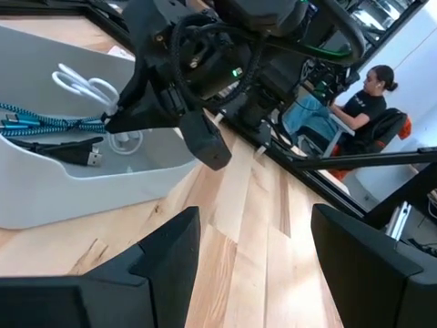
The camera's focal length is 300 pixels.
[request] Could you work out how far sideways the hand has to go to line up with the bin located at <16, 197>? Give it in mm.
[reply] 142 mm to the left
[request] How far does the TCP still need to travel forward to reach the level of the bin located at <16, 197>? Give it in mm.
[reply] approx. 67 mm
